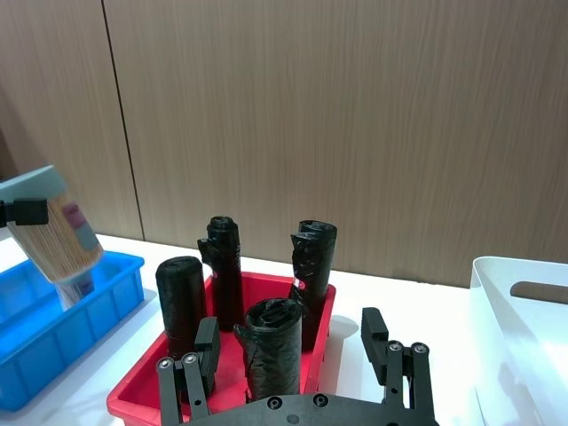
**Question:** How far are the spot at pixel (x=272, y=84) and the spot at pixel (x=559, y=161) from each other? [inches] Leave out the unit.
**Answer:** 17

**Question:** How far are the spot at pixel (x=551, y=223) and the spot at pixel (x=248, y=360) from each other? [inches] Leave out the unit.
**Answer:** 19

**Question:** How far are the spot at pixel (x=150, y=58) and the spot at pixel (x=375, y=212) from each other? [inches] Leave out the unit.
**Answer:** 19

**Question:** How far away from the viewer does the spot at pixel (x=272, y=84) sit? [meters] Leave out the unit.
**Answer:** 0.56

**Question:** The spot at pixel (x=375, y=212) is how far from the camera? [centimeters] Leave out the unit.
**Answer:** 58

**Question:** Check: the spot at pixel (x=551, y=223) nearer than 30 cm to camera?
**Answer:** No.

